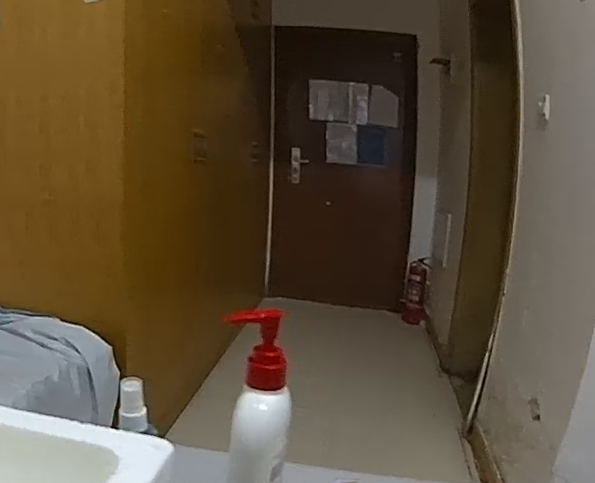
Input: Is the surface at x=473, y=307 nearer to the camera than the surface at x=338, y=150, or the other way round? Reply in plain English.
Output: That's the surface at x=473, y=307.
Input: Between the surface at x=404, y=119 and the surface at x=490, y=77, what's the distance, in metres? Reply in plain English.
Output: Estimated: 1.21 meters.
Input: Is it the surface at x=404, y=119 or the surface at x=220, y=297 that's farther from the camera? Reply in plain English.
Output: the surface at x=404, y=119
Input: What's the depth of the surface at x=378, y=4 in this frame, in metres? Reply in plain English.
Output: 3.58 meters from the camera.
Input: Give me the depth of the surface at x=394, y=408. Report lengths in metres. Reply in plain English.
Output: Depth: 2.30 meters.
